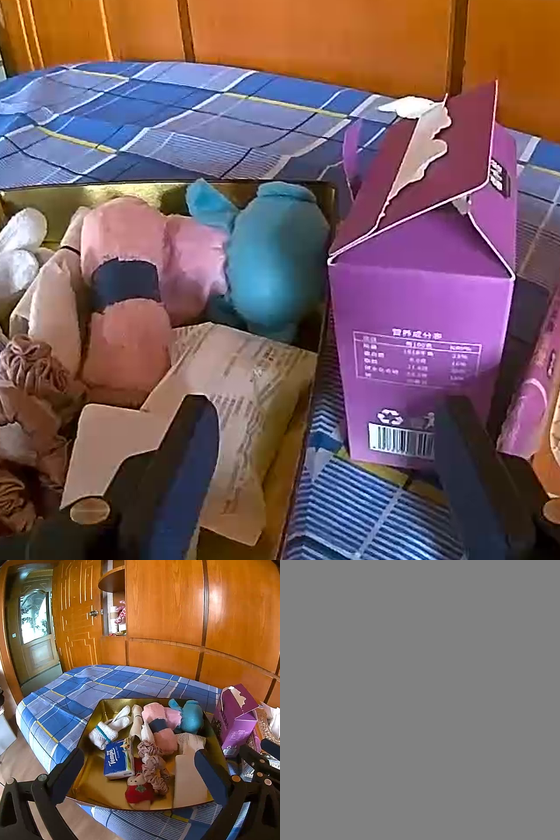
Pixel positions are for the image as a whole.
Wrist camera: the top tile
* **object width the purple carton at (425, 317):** 6 cm
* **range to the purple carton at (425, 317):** 17 cm
